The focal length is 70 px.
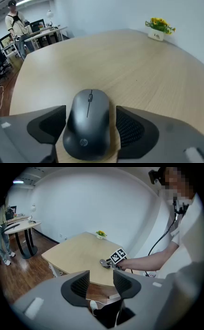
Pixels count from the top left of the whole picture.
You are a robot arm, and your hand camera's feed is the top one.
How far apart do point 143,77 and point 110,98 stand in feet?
0.35

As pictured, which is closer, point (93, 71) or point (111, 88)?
point (111, 88)

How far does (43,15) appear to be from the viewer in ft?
7.82

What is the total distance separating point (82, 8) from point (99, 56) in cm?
167.0

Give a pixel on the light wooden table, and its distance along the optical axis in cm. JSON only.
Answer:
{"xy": [139, 66], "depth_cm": 20.4}

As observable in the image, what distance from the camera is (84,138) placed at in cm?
6.8

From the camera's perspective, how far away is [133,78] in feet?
0.56

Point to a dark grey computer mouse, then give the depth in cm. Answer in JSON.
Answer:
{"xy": [87, 124], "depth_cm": 7.8}

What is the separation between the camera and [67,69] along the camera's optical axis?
0.19 metres

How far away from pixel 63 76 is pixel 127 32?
0.62 m

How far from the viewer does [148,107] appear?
0.12 m

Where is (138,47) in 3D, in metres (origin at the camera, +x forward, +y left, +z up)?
(0.301, -0.180, 0.155)

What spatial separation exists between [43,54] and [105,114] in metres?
0.39

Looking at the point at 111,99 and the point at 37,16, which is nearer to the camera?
the point at 111,99

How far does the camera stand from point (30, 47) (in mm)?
1190

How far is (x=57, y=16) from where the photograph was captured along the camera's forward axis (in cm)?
235.8

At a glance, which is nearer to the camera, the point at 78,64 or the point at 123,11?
the point at 78,64

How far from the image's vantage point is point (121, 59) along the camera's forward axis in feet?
0.74

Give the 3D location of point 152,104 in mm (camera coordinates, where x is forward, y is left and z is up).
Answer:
(127, -100, -46)
